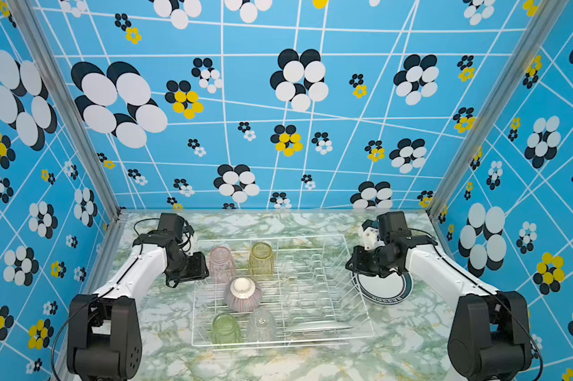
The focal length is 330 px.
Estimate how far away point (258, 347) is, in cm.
89.8
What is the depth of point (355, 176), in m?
1.164
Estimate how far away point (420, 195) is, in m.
1.215
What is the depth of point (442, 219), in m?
1.214
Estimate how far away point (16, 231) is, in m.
0.771
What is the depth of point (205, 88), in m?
0.922
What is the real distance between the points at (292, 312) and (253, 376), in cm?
21.1
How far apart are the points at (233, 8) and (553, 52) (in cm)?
74.6
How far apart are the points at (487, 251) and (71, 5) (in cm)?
127.5
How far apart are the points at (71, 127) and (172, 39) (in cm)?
39.8
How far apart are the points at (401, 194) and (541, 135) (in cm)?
44.7
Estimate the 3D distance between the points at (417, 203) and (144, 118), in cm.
99.5
